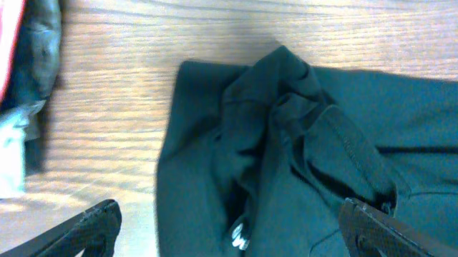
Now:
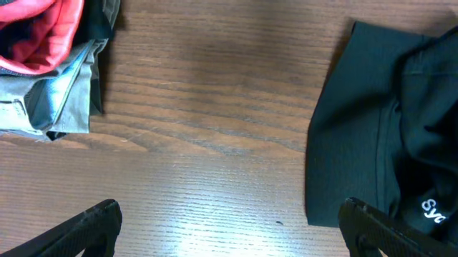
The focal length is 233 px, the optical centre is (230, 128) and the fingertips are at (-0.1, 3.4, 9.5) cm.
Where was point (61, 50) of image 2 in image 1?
out of view
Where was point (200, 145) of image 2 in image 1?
[141, 192]
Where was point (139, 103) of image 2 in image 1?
[80, 157]
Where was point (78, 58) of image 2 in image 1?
[7, 124]
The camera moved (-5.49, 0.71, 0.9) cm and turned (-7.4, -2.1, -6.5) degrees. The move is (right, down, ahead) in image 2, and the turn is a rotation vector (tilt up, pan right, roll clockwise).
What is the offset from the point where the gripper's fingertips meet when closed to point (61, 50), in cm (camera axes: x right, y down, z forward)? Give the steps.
In image 1: out of view, so can't triangulate
Depth ≈ 16.6 cm
Right of the camera ≈ -12.2 cm
Down from the camera ≈ -5.7 cm
Offset = (right, down, depth) - fingertips = (-12.2, -5.7, 16.6) - (-0.1, 3.4, 9.5) = (-12.1, -9.1, 7.1) cm
Between the fingers? no
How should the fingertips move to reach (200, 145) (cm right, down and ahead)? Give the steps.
In image 1: (141, 192)
Lens distortion: small
Without the rotation = (141, 192) rotated by (7.4, 2.1, 6.5) degrees = (148, 150)
Shift in x = 148 - 200 = -52 px
Pixels from centre = 148 - 230 = -82 px
Depth = (focal length × move right - pixels from centre × move ahead) / shift = (233 × (-5.49) - (-82) × 0.9) / (-52) = (-1279.17 - (-73.8)) / (-52) = -1205.37 / (-52) = 23.2 cm
Right of the camera = (x - centre x) × depth / focal length = (200 - 230) × 23.2 / 233 = -3.0 cm
Down from the camera = (y - centre y) × depth / focal length = (145 - 128) × 23.2 / 233 = 1.7 cm
Offset = (right, down, depth) - fingertips = (-3.0, 1.7, 23.2) - (-0.1, 3.4, 9.5) = (-2.9, -1.7, 13.7) cm
Between the fingers? no
